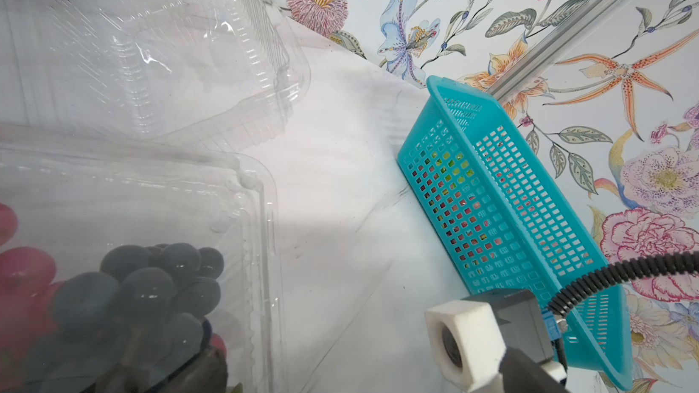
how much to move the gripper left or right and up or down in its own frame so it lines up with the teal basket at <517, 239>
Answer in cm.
Move 15.0 centimetres to the right and 6.7 centimetres down.

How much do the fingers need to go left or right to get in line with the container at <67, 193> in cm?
16.8 centimetres to the left, more or less.

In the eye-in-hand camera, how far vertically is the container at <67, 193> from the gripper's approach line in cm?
Roughly 2.1 centimetres up.

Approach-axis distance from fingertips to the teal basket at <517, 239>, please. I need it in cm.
Around 17.5 centimetres to go.

